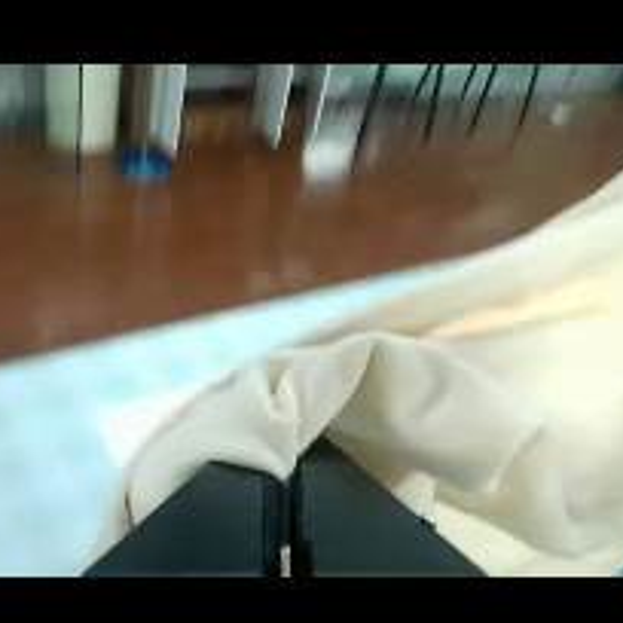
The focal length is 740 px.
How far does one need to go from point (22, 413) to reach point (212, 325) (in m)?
0.293

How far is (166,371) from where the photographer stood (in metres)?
0.932

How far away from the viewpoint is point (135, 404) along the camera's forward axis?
0.874 m

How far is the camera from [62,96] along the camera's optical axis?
2.449m

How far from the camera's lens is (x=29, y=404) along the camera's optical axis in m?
0.837

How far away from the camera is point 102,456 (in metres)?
0.799

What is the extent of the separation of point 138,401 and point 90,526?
188 mm

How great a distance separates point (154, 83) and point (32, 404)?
1943 millimetres

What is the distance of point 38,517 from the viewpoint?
71.9cm

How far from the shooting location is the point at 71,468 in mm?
776

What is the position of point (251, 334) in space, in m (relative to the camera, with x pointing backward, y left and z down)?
(-1.028, 0.084, 0.032)

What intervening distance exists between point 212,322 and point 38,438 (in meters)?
0.308

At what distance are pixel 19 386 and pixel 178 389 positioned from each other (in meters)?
0.187

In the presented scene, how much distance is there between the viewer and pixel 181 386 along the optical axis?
0.915 meters

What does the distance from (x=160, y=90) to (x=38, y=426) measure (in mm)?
1978

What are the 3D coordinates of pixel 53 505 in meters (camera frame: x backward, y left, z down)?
(-0.734, 0.262, 0.197)

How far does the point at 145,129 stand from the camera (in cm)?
264.9

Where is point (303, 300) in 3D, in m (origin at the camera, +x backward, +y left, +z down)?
(-1.121, 0.012, -0.016)
